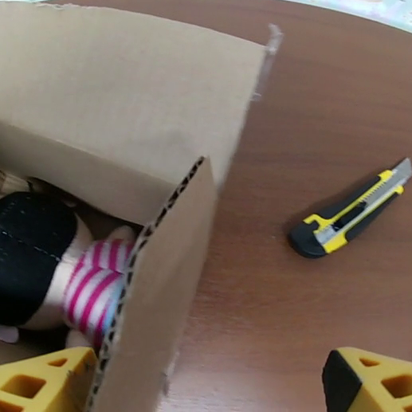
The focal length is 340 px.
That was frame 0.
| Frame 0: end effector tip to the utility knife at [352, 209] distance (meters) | 0.250 |
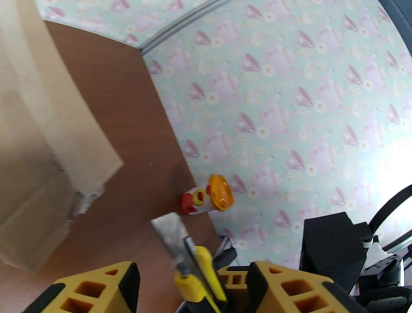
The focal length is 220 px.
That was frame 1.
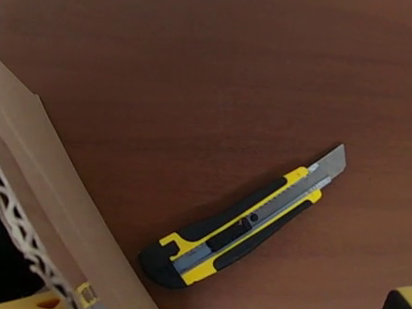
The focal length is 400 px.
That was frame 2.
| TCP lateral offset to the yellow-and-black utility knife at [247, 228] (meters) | left by 0.003 |
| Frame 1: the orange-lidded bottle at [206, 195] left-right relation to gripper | right |
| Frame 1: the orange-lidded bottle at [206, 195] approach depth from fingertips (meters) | 0.353 |
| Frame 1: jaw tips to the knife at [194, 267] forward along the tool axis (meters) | 0.015 |
